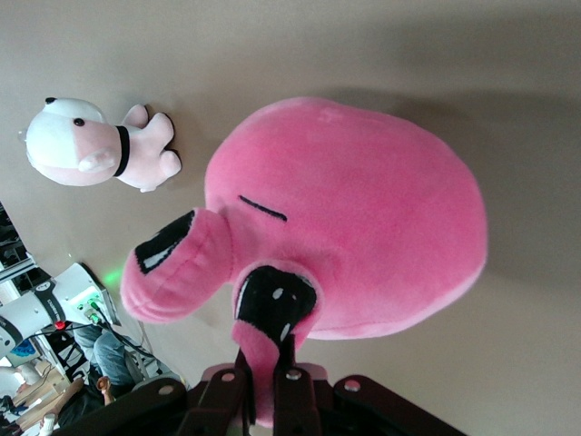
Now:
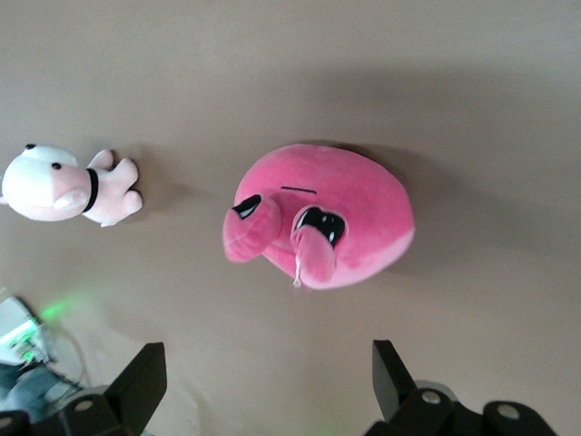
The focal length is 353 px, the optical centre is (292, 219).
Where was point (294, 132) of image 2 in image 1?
[359, 57]
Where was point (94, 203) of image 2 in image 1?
[127, 166]
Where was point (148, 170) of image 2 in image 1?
[185, 126]
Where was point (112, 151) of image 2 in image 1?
[146, 105]
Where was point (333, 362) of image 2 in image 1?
[404, 356]
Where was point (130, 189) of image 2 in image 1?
[165, 149]
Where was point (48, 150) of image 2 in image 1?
[69, 104]
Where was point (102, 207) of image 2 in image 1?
[136, 170]
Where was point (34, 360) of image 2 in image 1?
[100, 321]
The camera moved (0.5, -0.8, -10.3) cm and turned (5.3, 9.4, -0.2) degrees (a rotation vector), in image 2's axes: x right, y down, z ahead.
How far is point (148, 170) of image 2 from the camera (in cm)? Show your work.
Match in image 1: (185, 126)
Lens distortion: small
Corrected for the turn = (185, 126) rotated by (-5.3, -9.4, 0.2) degrees = (121, 155)
Disparity in x = 121 - 148 = -27 px
Pixels from centre = 121 - 292 = -171 px
Depth = (focal length · move right - pixels from centre · move ahead) / disparity = (353 · 0.5 - (-171) · (-10.3)) / (-27) = (176.5 - 1761.3) / (-27) = -1584.8 / (-27) = 58.7 cm
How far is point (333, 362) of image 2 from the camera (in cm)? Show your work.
Match in image 1: (404, 356)
Lens distortion: small
Corrected for the turn = (404, 356) rotated by (-5.3, -9.4, 0.2) degrees = (346, 389)
Disparity in y = 389 - 362 = 27 px
Pixels from centre = 389 - 219 = 170 px
Depth = (focal length · move down - pixels from centre · move ahead) / disparity = (353 · (-0.8) - 170 · (-10.3)) / 27 = (-282.4 - (-1751)) / 27 = 1468.6 / 27 = 54.4 cm
